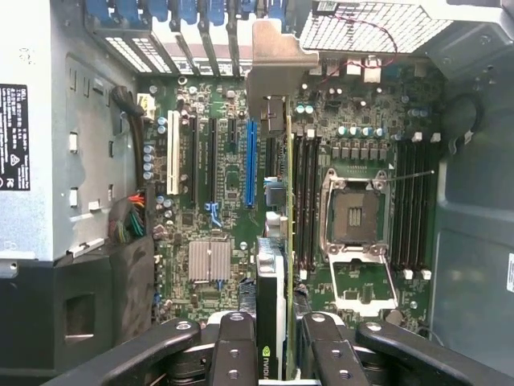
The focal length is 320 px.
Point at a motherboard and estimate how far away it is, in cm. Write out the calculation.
Position in the image: (366, 137)
Opposite edges: (156, 189), (434, 197)
Size in the image = √((434 - 156)² + (197 - 189)²) = 278 px
Physical size ≈ 30.5 cm
Distance from the camera = focal length × physical size / size in the image = 320 × 30.5 / 278 = 35.1 cm
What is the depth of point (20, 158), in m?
0.192
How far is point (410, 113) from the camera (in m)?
0.340
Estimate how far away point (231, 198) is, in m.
0.342
